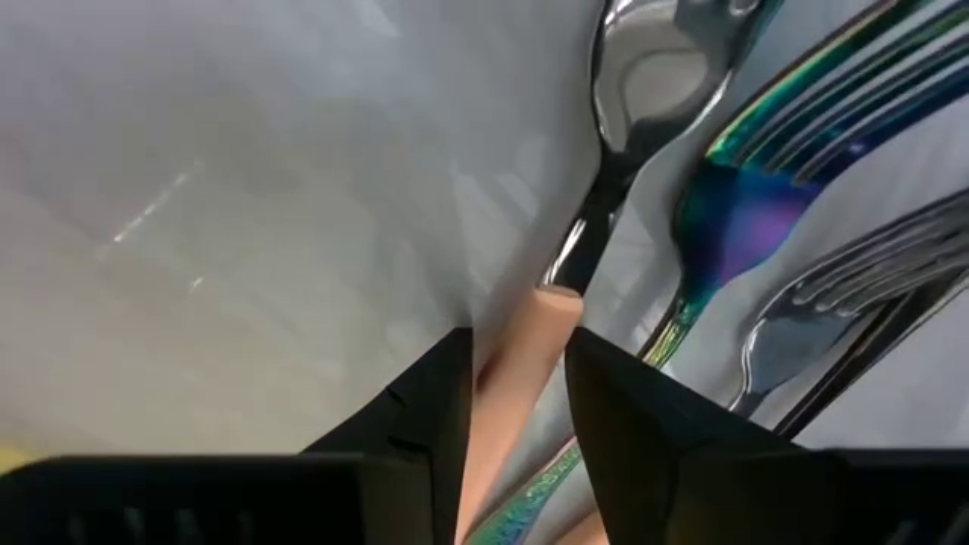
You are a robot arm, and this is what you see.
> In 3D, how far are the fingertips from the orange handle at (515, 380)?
approx. 0.7 centimetres
